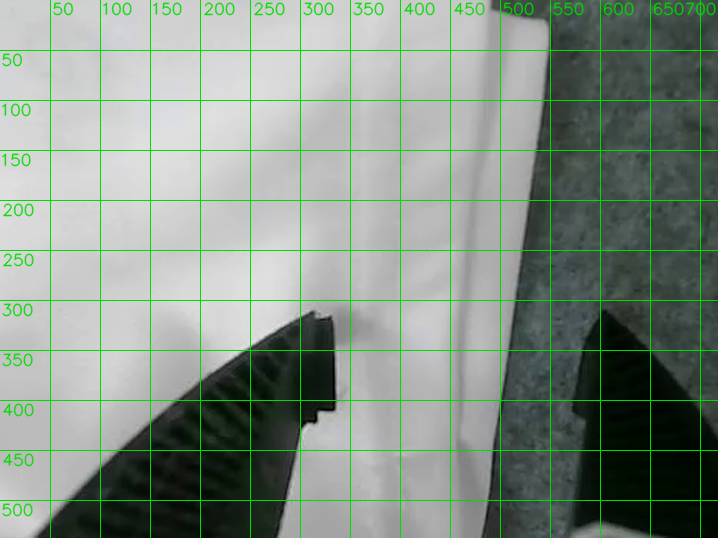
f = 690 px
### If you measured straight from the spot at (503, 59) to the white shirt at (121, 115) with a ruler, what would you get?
6.3 centimetres

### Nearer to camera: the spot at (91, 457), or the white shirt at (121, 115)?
the white shirt at (121, 115)

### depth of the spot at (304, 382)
11.5 centimetres

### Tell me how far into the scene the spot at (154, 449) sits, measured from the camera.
9.4 centimetres

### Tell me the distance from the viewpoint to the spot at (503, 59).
10.5 centimetres

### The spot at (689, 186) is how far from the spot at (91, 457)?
11.9 centimetres

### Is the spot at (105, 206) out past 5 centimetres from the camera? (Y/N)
Y

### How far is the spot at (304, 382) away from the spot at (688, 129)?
7.4 centimetres

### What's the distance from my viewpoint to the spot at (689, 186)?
11.3 centimetres

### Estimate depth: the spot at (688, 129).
11.0 centimetres

